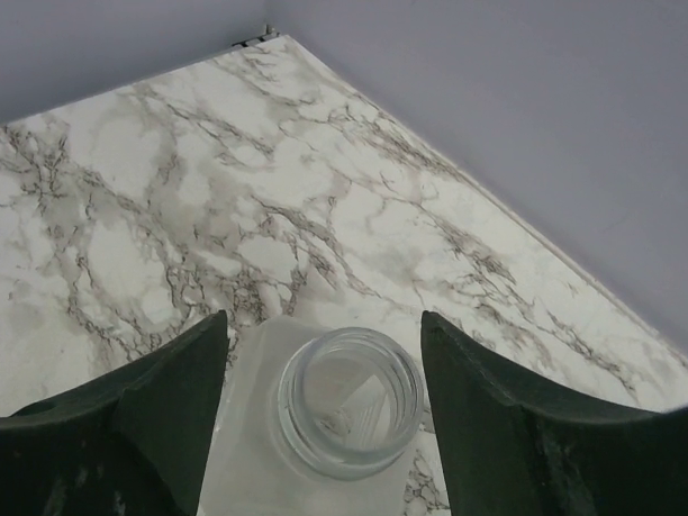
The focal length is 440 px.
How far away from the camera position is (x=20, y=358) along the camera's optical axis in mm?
307

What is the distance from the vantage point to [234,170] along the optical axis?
1.468 ft

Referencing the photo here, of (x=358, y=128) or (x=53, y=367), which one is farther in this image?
(x=358, y=128)

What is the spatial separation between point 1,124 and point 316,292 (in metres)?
0.365

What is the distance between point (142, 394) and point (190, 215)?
34.1 centimetres

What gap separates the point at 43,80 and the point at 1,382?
12.56 inches

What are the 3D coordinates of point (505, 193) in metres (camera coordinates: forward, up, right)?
(0.510, 0.074, 0.186)

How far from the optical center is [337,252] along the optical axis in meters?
0.419

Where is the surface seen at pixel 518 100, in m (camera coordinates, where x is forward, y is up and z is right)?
(0.446, 0.159, 0.176)

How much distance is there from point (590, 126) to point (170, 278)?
1.324 feet

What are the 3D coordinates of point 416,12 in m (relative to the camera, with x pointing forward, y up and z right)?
(0.471, 0.261, 0.077)

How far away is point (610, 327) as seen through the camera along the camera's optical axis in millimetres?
442

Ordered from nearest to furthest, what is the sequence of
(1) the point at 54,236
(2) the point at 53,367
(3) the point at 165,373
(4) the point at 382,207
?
(3) the point at 165,373, (2) the point at 53,367, (1) the point at 54,236, (4) the point at 382,207

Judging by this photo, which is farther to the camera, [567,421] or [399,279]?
[399,279]

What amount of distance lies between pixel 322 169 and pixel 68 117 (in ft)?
0.852

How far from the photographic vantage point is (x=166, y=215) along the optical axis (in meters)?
0.399

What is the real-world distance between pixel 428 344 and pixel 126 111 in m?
0.447

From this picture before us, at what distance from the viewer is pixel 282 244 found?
0.410m

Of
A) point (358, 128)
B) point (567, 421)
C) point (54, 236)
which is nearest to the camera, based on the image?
point (567, 421)

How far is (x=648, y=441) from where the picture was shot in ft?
0.137

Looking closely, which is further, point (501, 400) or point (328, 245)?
point (328, 245)

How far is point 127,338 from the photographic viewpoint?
1.087 ft

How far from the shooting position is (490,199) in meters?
0.512
